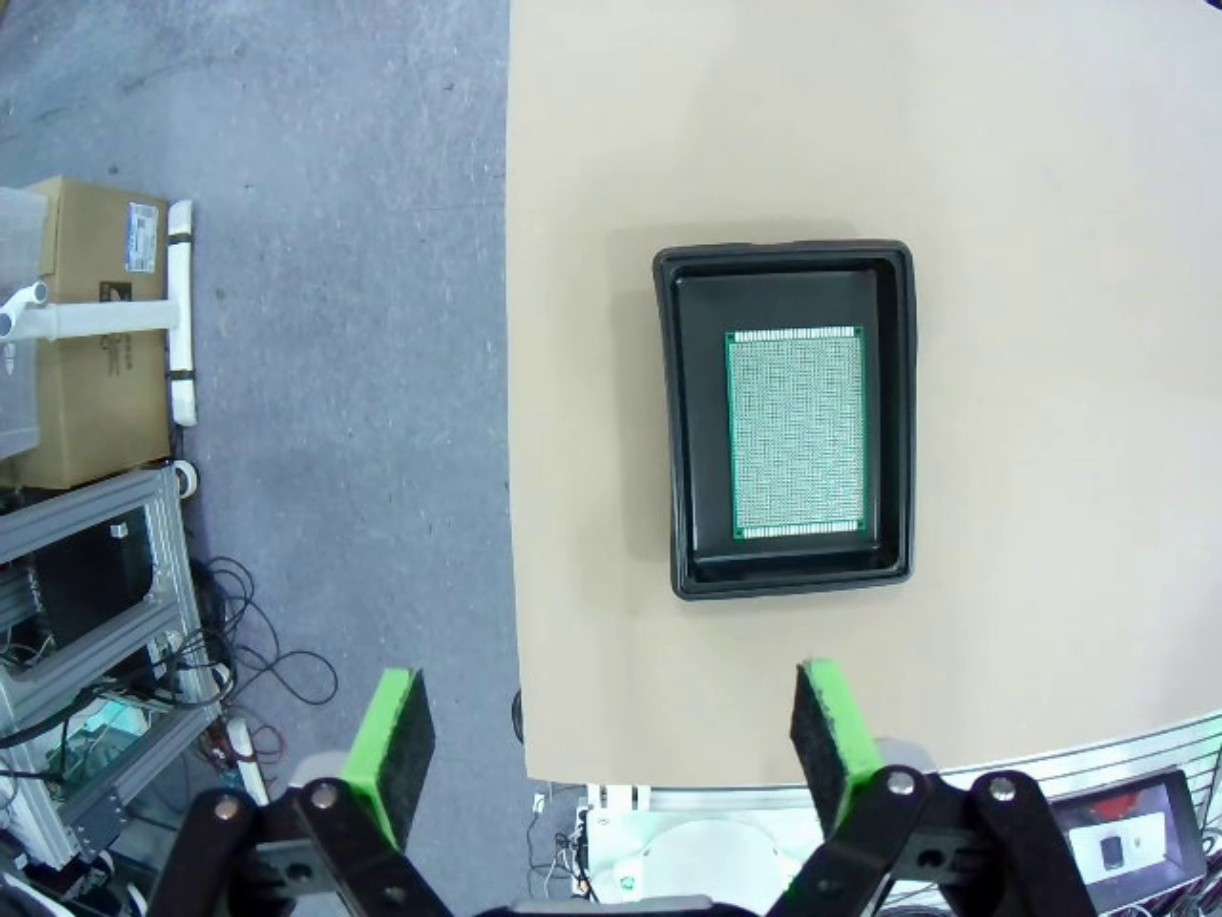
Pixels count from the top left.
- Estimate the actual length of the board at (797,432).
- 11.9 cm
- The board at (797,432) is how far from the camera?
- 38.2 cm
